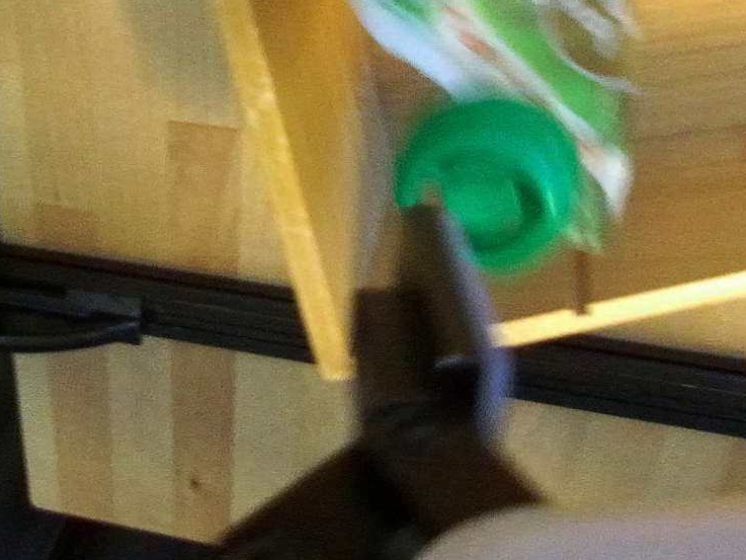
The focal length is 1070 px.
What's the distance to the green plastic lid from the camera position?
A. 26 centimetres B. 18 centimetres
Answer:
B.
